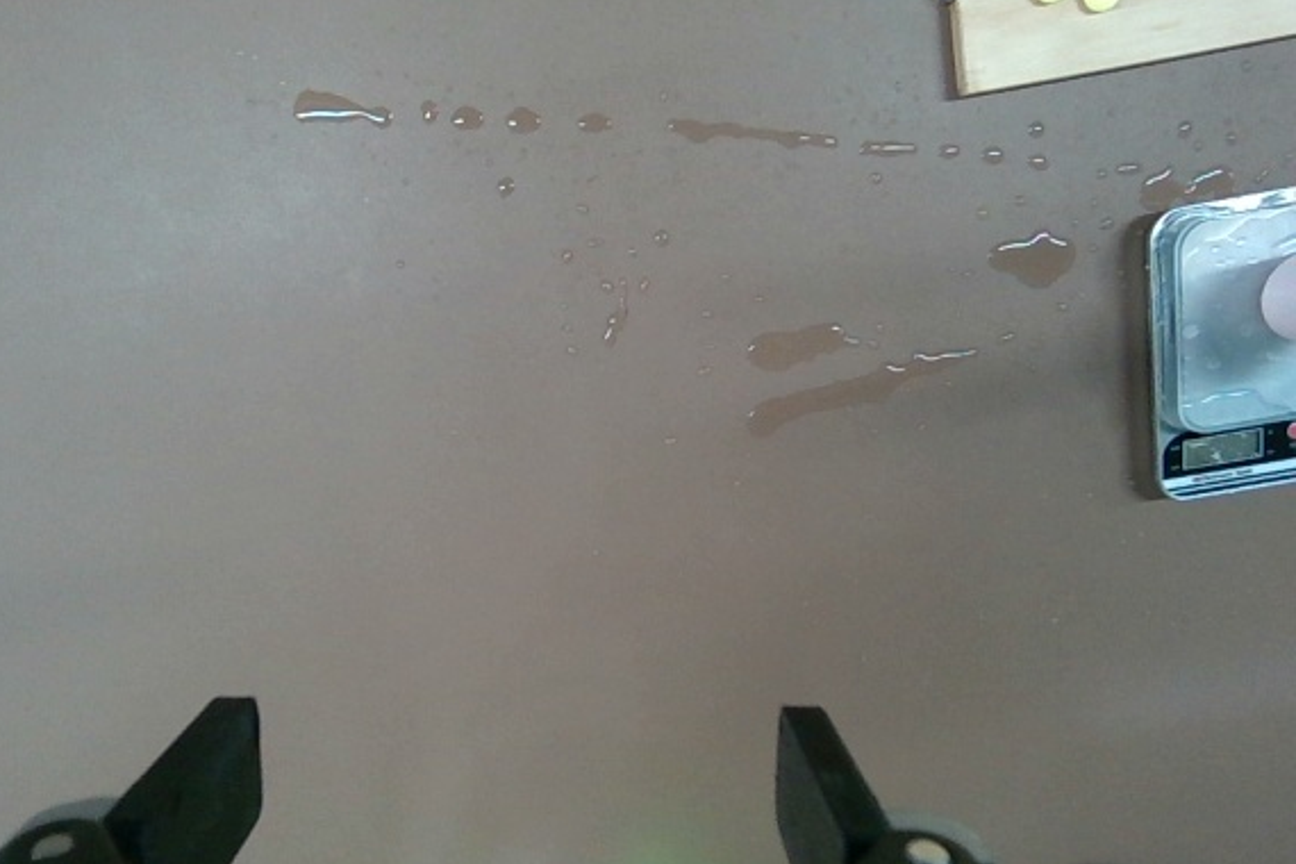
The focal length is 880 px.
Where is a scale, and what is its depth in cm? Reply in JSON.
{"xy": [1222, 258], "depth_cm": 55.8}
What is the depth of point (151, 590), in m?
0.650
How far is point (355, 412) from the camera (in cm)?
62.1
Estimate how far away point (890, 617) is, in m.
0.655
